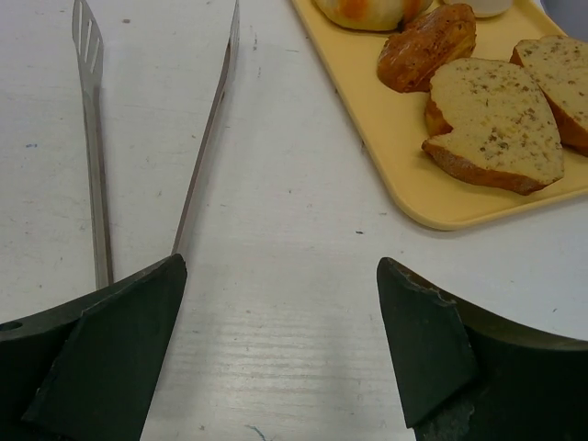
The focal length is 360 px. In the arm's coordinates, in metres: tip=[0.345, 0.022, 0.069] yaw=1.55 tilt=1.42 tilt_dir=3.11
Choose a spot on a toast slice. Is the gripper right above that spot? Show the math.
Toast slice: pixel (489, 117)
Spot straight below the gripper: (276, 307)
Offset right in the picture ≈ 0.138 m
Offset up in the picture ≈ 0.125 m
Picture right, in the arm's axes = (cos(yaw), sin(yaw)) = (cos(1.55), sin(1.55)) = (0.021, 1.000)
Picture up, in the arm's axes = (-sin(yaw), cos(yaw)) = (-1.000, 0.021)
Move = offset right · picture right + offset up · picture up = 0.138 · (0.021, 1.000) + 0.125 · (-1.000, 0.021) = (-0.122, 0.141) m
Goal = tip + move = (0.345, 0.022) + (-0.122, 0.141) = (0.223, 0.163) m
Length of the move = √((-0.122)² + 0.141²) = 0.186 m
Lined up (within 0.02 m)? 0.186 ≥ 0.02, so no
